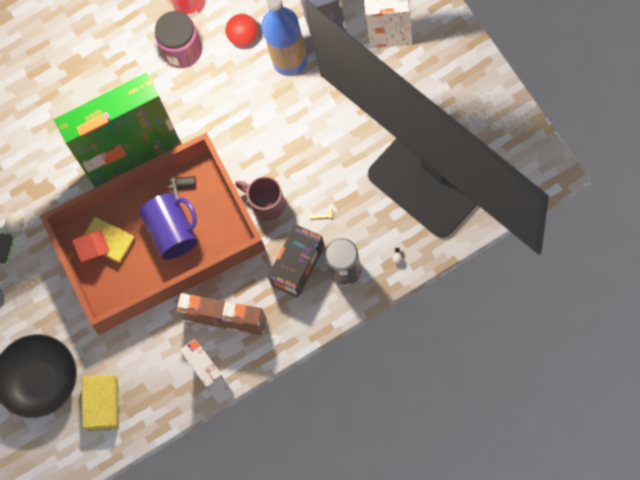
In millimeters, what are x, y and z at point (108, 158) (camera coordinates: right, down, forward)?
(-423, -163, 3464)

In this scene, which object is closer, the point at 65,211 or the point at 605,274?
the point at 65,211

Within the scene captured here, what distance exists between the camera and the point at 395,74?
312.1cm

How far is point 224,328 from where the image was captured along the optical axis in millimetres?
3489

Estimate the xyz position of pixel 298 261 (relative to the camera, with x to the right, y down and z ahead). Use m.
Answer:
(-0.043, 0.043, 3.444)

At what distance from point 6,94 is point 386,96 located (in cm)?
89.3

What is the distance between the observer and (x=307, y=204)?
3.551 m

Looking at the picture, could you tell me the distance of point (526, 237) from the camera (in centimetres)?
333.0

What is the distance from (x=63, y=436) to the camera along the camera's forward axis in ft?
11.335

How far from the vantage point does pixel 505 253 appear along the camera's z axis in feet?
14.081

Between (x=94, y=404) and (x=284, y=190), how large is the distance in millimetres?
583

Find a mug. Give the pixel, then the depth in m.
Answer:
(264, 197), 3.559 m

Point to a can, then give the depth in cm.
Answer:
[343,261], 338.2 cm

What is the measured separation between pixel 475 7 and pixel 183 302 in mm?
1455

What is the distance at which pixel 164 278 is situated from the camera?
3529 mm

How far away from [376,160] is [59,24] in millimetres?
756

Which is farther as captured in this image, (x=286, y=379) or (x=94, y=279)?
(x=286, y=379)

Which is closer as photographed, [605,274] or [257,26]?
[257,26]

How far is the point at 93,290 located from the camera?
3534 mm
